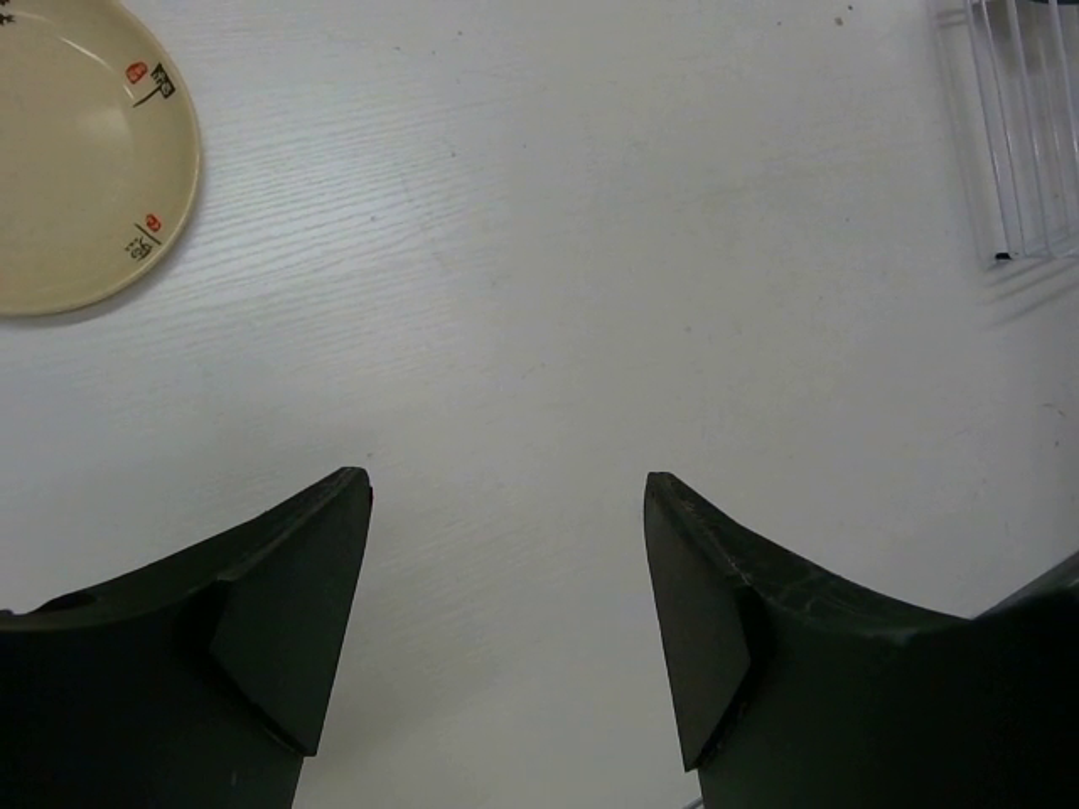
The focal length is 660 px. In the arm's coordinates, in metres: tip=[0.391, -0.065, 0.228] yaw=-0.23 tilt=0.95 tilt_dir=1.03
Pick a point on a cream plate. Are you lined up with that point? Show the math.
Cream plate: pixel (98, 130)
Spot straight below the gripper: (356, 443)
Error right in the picture ≈ -0.117 m
Error up in the picture ≈ 0.143 m
Picture right, in the arm's axes = (cos(yaw), sin(yaw)) = (cos(-0.23), sin(-0.23)) = (0.974, -0.228)
Picture up, in the arm's axes = (-sin(yaw), cos(yaw)) = (0.228, 0.974)
Move = error right × picture right + error up × picture up = -0.117 × (0.974, -0.228) + 0.143 × (0.228, 0.974) = (-0.081, 0.166) m
Goal = tip + move = (0.391, -0.065) + (-0.081, 0.166) = (0.310, 0.101) m
Length of the move = √((-0.081)² + 0.166²) = 0.185 m
Lined up (within 0.02 m)? 0.185 ≥ 0.02, so no
